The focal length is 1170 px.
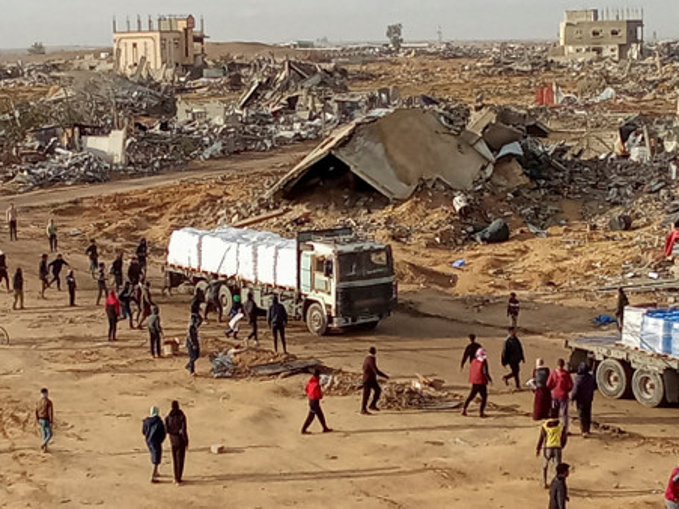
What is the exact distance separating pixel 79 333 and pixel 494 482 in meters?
12.1

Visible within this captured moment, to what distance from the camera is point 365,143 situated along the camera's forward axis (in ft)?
121

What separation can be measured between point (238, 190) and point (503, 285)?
16.5 metres

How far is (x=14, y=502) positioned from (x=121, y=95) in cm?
5901

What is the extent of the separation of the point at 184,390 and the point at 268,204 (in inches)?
735

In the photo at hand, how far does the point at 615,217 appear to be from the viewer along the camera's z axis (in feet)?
114

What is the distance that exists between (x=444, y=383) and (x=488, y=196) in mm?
16983

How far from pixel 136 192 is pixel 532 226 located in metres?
17.3

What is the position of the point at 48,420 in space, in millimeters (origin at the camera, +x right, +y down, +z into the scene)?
(-4326, 2477, 17391)

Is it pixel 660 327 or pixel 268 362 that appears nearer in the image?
pixel 660 327

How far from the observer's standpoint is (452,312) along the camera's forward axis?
2671cm

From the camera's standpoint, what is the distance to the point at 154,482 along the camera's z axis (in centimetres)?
1610

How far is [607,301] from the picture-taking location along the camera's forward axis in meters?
27.0

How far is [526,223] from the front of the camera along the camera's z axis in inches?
1402

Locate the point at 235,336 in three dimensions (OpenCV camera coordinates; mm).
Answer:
(-2156, 1703, 24299)

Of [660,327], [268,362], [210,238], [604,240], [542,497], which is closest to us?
[542,497]

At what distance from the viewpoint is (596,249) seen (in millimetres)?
31668

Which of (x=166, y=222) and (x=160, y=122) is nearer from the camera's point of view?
(x=166, y=222)

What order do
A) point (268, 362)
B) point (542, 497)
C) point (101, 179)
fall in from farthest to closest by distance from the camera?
point (101, 179)
point (268, 362)
point (542, 497)

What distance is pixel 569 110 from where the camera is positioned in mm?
71151

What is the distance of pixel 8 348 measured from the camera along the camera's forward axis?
941 inches

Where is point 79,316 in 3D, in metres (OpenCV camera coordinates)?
(-5.95, 1.43, 26.68)

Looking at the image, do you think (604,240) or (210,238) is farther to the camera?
(604,240)
